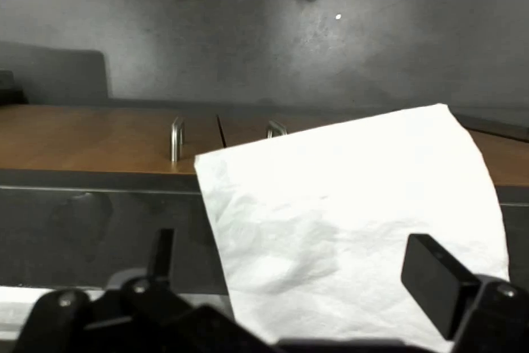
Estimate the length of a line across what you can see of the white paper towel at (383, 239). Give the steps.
Actual size: about 14.9 cm
Edges: (224, 275), (501, 214)
Size in pixels = sqrt((501 - 224)^2 + (275 - 214)^2) = 284 px
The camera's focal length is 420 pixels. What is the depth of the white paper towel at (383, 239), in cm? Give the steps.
Depth = focal length * actual size / size in pixels = 420 * 14.9 / 284 = 22.0 cm
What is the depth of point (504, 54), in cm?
101.7
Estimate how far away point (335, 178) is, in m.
0.221
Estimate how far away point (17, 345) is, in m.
0.091
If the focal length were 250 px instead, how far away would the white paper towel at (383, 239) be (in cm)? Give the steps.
Depth = focal length * actual size / size in pixels = 250 * 14.9 / 284 = 13.1 cm
